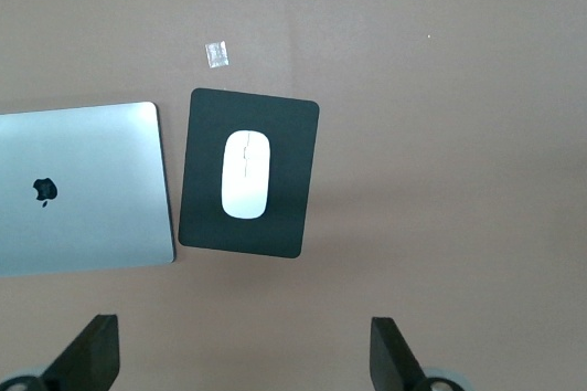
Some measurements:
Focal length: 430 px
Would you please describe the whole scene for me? A closed silver laptop with a dark apple logo lies partly in view on the left of a plain brownish surface. Beside it, a white mouse rests on a dark rectangular pad, with a small shiny whitish patch above. Two dark gripper jaws reach in from the bottom edge.
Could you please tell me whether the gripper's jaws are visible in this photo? Yes, two dark jaws are visible along the bottom edge.
Question for the scene: gripper goes 84 cm ahead in its facing direction — is the white mouse @ <246, 176> still beyond it? no
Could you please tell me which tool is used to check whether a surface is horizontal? A spirit level.
